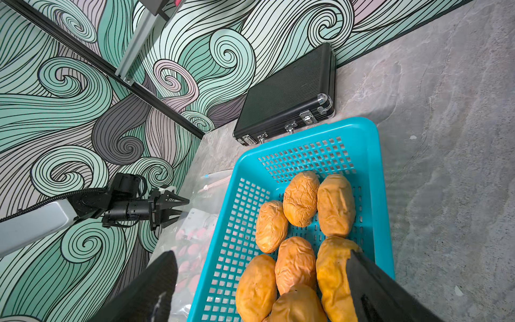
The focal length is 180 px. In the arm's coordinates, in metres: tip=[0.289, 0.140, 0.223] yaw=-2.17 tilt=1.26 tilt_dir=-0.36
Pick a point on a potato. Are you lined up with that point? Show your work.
Potato: at (256, 292)
Going straight down, the gripper lands at: (372, 302)
Offset right in the picture ~ -0.145 m
Offset up in the picture ~ 0.015 m
Picture right, in the arm's axes = (cos(yaw), sin(yaw)) = (cos(-2.17), sin(-2.17)) = (-0.564, -0.826)
Picture up, in the arm's axes = (-sin(yaw), cos(yaw)) = (0.826, -0.564)
Move = offset right * picture right + offset up * picture up = -0.145 * (-0.564, -0.826) + 0.015 * (0.826, -0.564) = (0.094, 0.111) m
New position = tip + move = (0.289, 0.140) + (0.094, 0.111) = (0.383, 0.251) m
Length of the move = sqrt(0.094**2 + 0.111**2) = 0.145 m
Lined up (within 0.02 m)? 0.145 >= 0.02, so no
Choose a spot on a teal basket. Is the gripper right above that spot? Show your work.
Teal basket: at (337, 148)
Going straight down, the gripper lands at: (372, 302)
Offset right in the picture ~ 0.031 m (as if seen from straight overhead; perspective puts the point's pixel left of the landing spot)
Offset up in the picture ~ 0.178 m
Picture right, in the arm's axes = (cos(yaw), sin(yaw)) = (cos(-2.17), sin(-2.17)) = (-0.564, -0.826)
Picture up, in the arm's axes = (-sin(yaw), cos(yaw)) = (0.826, -0.564)
Move = offset right * picture right + offset up * picture up = 0.031 * (-0.564, -0.826) + 0.178 * (0.826, -0.564) = (0.130, -0.126) m
New position = tip + move = (0.289, 0.140) + (0.130, -0.126) = (0.419, 0.014) m
Length of the move = sqrt(0.130**2 + (-0.126)**2) = 0.181 m
Lined up (within 0.02 m)? 0.181 >= 0.02, so no
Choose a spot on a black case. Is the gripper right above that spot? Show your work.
Black case: at (288, 101)
Going straight down, the gripper lands at: (372, 302)
Offset right in the picture ~ -0.038 m
Offset up in the picture ~ 0.369 m
Picture right, in the arm's axes = (cos(yaw), sin(yaw)) = (cos(-2.17), sin(-2.17)) = (-0.564, -0.826)
Picture up, in the arm's axes = (-sin(yaw), cos(yaw)) = (0.826, -0.564)
Move = offset right * picture right + offset up * picture up = -0.038 * (-0.564, -0.826) + 0.369 * (0.826, -0.564) = (0.326, -0.177) m
New position = tip + move = (0.289, 0.140) + (0.326, -0.177) = (0.615, -0.037) m
Length of the move = sqrt(0.326**2 + (-0.177)**2) = 0.371 m
Lined up (within 0.02 m)? 0.371 >= 0.02, so no
